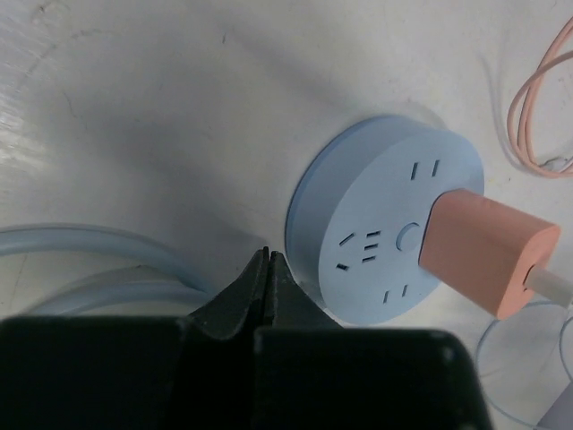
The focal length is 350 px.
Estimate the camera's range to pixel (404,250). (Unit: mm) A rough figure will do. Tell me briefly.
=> It's about 164 millimetres away.
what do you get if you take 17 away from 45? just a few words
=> you get 28
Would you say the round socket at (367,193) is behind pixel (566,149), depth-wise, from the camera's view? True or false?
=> False
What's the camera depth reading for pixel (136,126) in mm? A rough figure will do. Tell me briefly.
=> Around 118 millimetres.
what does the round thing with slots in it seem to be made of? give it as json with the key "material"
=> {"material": "plastic"}
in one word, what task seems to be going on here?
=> plugging
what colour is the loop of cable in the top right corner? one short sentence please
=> the cable in the top right is pink.
